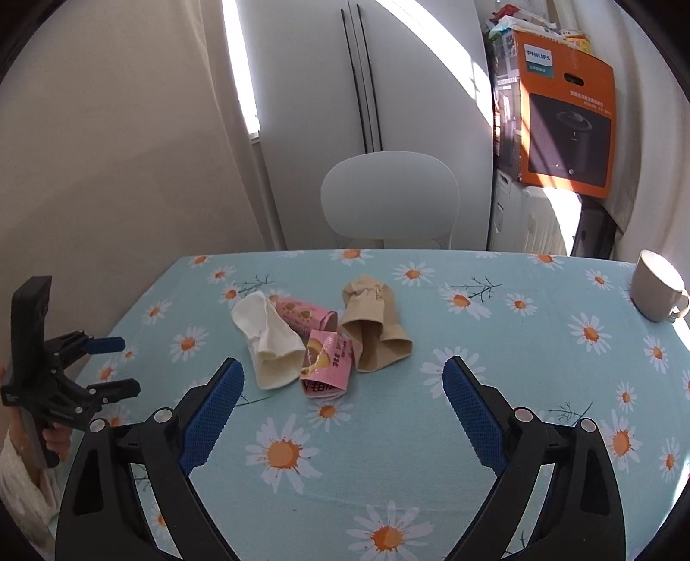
- viewer distance to the crushed brown paper bag @ column 382, row 341: 23cm.
- object width the pink snack wrapper @ column 324, row 374: 4cm.
